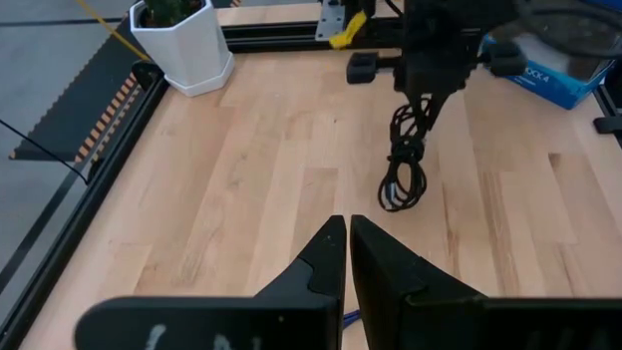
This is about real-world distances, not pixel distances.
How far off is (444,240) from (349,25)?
0.423m

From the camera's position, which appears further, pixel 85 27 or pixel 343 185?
pixel 85 27

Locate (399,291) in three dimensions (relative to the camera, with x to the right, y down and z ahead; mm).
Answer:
(17, 22, 60)

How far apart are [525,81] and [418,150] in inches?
10.43

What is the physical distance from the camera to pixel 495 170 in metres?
0.422

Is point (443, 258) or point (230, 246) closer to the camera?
point (443, 258)

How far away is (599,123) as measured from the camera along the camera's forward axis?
1.432 feet

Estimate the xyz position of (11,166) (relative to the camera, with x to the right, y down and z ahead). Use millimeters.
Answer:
(-1662, -50, 1797)

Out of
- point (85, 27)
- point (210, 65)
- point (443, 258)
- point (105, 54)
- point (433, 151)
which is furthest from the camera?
point (85, 27)

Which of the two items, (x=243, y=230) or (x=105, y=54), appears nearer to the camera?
(x=243, y=230)

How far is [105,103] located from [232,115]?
1.909 m

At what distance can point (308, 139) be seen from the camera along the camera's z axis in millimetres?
500

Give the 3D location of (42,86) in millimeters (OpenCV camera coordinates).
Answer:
(-1869, -617, 2255)

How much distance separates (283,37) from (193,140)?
0.924ft

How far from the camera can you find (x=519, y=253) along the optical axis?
354 mm

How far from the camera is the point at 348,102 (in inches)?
21.05

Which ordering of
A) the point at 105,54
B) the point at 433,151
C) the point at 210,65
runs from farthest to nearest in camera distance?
the point at 105,54, the point at 210,65, the point at 433,151

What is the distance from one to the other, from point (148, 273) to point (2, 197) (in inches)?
73.77

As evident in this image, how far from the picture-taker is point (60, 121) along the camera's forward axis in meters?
1.986

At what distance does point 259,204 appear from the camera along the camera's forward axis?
441 millimetres

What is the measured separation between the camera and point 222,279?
1.261ft

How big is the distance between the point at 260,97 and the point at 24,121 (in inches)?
89.43

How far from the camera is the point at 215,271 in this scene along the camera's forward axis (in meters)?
0.392
